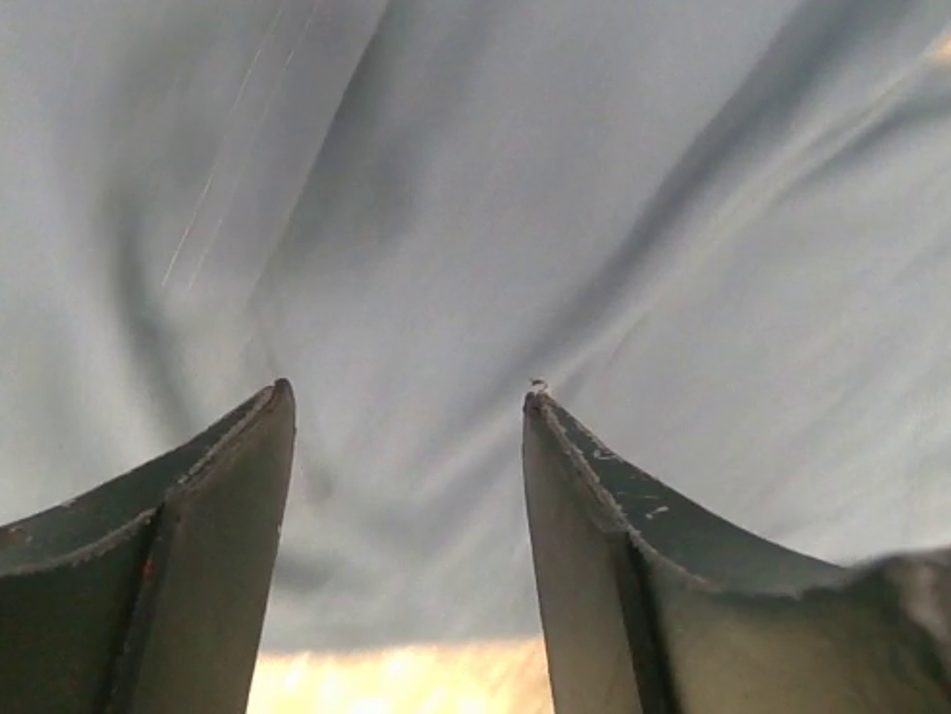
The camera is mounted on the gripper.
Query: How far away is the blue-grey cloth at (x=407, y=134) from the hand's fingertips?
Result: Close to 3.2 in.
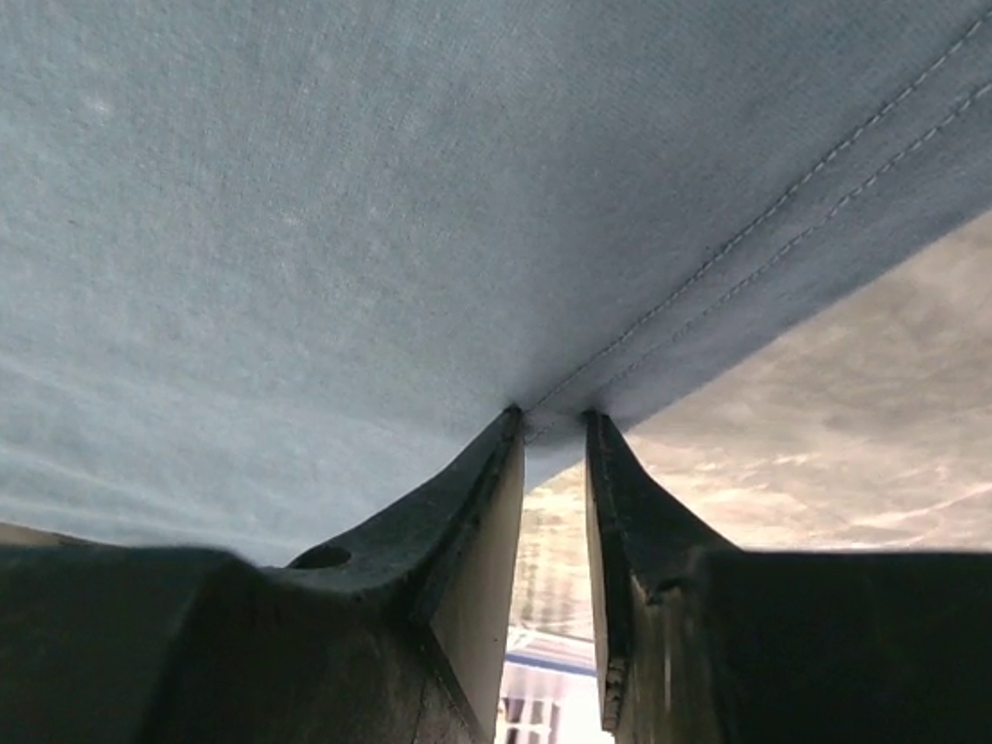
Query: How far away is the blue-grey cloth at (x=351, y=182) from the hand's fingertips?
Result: Close to 2.8 in.
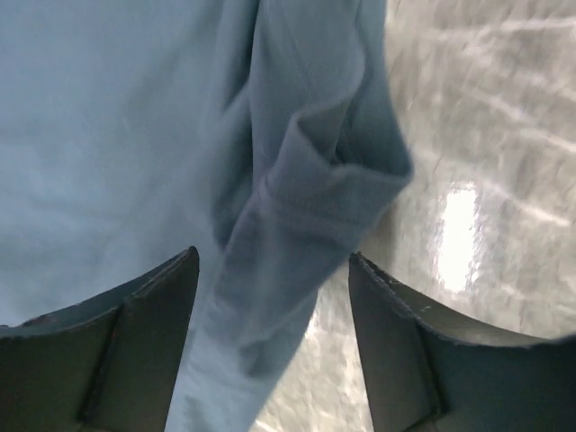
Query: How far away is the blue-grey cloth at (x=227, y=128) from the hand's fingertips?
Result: Close to 2.7 in.
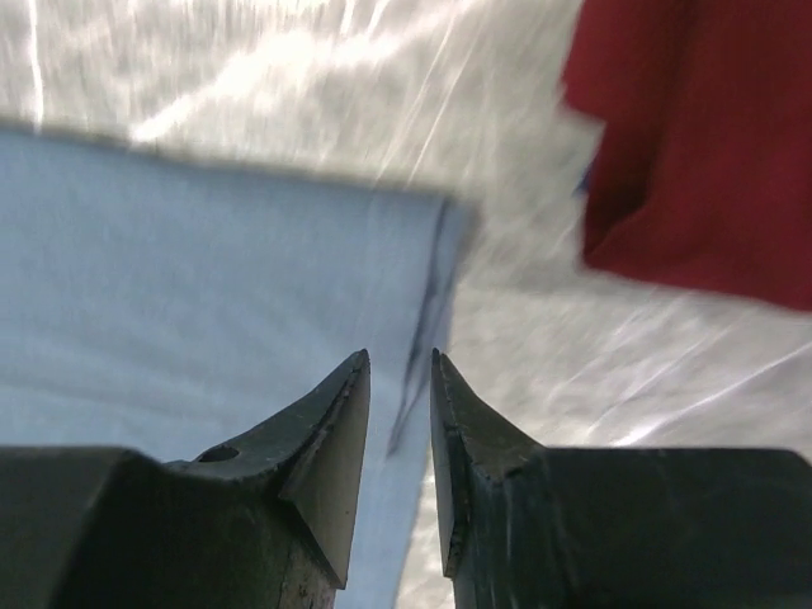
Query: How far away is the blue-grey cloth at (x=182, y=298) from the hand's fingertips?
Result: Close to 3.8 in.
